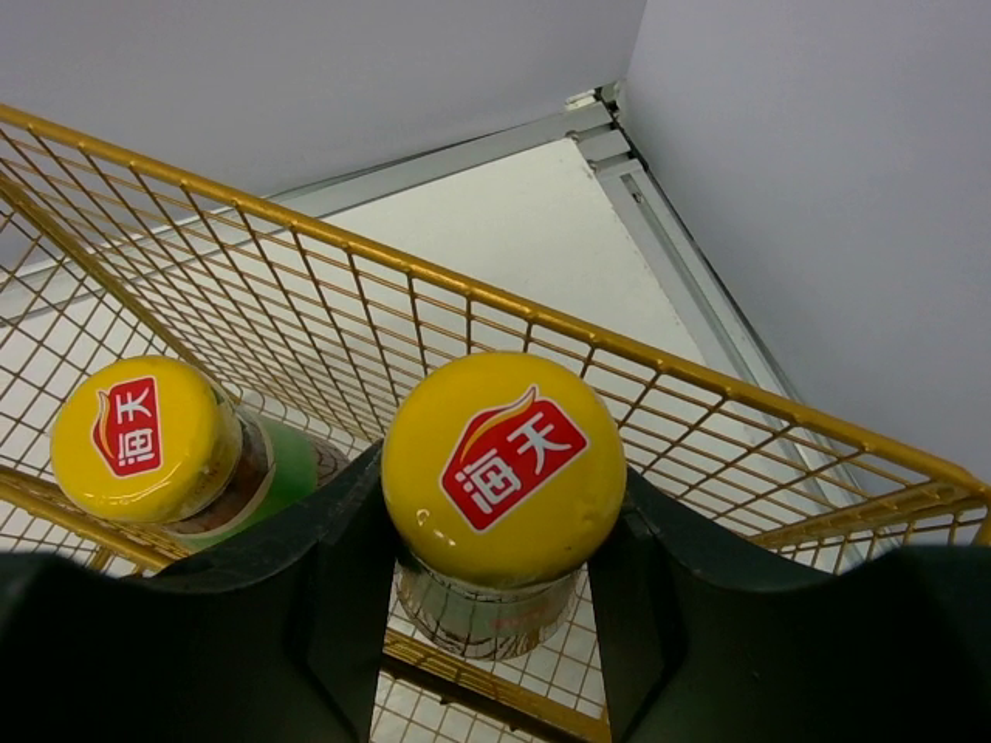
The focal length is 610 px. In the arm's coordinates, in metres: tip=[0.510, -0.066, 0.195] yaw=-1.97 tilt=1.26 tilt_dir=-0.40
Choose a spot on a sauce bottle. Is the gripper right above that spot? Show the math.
Sauce bottle: pixel (505, 463)
Going straight down, the gripper lands at: (490, 454)
Error right in the picture ≈ 0.003 m
Error up in the picture ≈ -0.016 m
Picture right, in the arm's axes = (cos(yaw), sin(yaw)) = (cos(-1.97), sin(-1.97)) = (-0.389, -0.921)
Picture up, in the arm's axes = (-sin(yaw), cos(yaw)) = (0.921, -0.389)
Move = error right × picture right + error up × picture up = 0.003 × (-0.389, -0.921) + (-0.016) × (0.921, -0.389) = (-0.016, 0.003) m
Target = tip + move = (0.510, -0.066) + (-0.016, 0.003) = (0.494, -0.063) m
Distance to move = √((-0.016)² + 0.003²) = 0.016 m
Lined up (within 0.02 m)? 0.016 < 0.02, so yes
